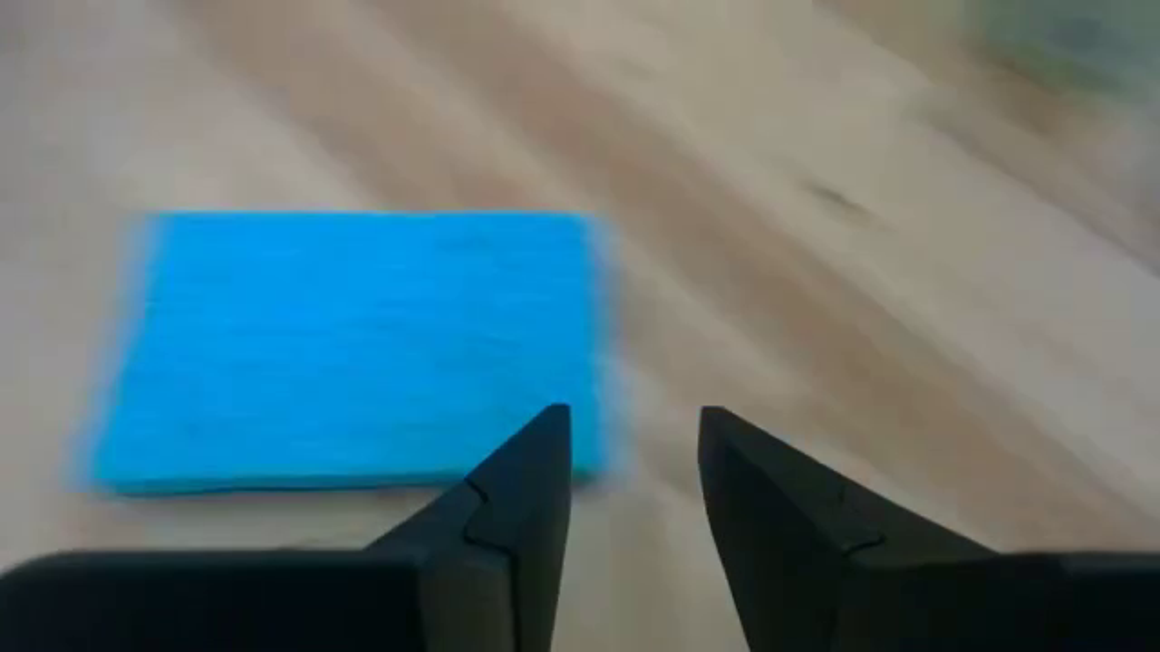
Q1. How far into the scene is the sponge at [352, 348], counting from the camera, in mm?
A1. approximately 133 millimeters

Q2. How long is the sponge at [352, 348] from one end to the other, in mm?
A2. approximately 108 millimeters

